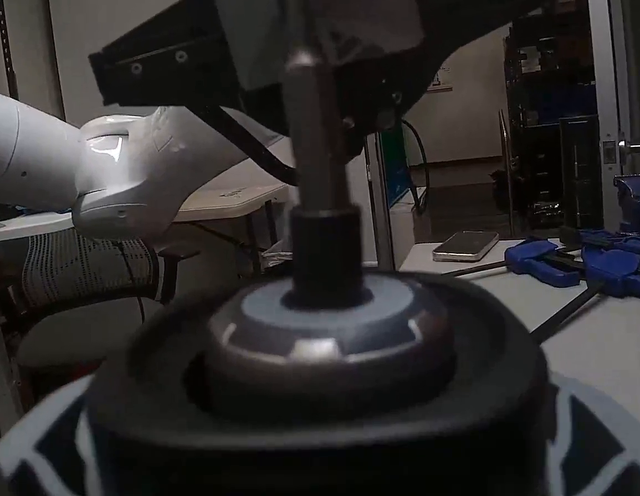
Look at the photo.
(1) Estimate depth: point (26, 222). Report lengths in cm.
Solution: 93.6 cm, roughly.
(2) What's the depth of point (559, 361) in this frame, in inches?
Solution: 18.3 in.
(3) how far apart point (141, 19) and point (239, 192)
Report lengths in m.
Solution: Close to 1.098 m.
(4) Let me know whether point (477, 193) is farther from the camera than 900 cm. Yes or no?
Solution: no
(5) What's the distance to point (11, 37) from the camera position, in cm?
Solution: 269.0 cm.
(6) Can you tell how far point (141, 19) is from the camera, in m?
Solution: I'd say 2.697 m.
